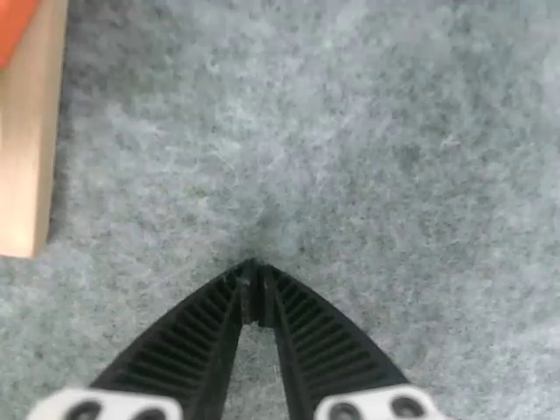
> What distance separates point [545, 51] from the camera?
10.8 centimeters
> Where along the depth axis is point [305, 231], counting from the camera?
11.7 centimeters
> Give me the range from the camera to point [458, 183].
11.6 centimeters
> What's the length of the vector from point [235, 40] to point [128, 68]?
2.9 centimeters
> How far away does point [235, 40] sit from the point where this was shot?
10.3 centimeters
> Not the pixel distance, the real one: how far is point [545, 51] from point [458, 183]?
4.2 centimeters
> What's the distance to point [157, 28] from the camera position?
10.1 centimeters
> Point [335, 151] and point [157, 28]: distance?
5.7 centimeters
